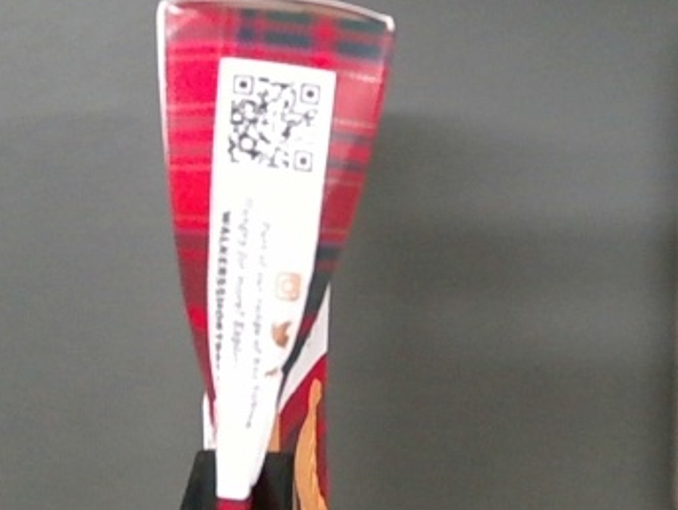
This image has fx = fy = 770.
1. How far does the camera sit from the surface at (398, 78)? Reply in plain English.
Depth: 339 mm.
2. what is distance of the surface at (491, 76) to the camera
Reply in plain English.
About 341 mm from the camera.
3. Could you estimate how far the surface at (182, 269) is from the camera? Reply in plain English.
It's roughly 126 mm from the lens.
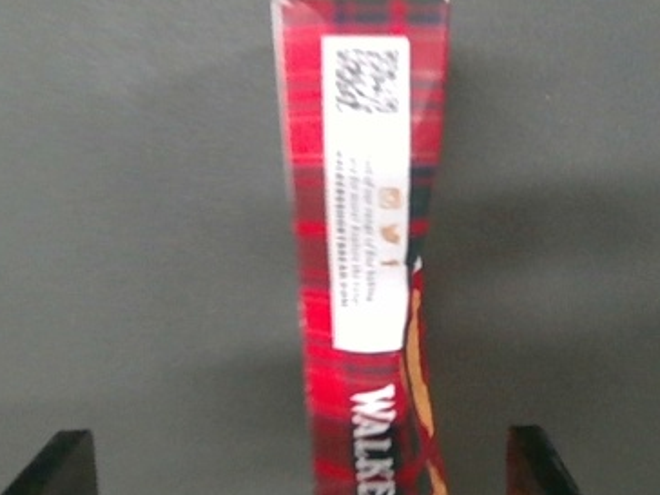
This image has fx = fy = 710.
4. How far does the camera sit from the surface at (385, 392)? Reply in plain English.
Depth: 168 mm.
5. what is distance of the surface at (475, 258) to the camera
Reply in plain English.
About 273 mm from the camera.
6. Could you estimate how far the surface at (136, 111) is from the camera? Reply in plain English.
It's roughly 266 mm from the lens.
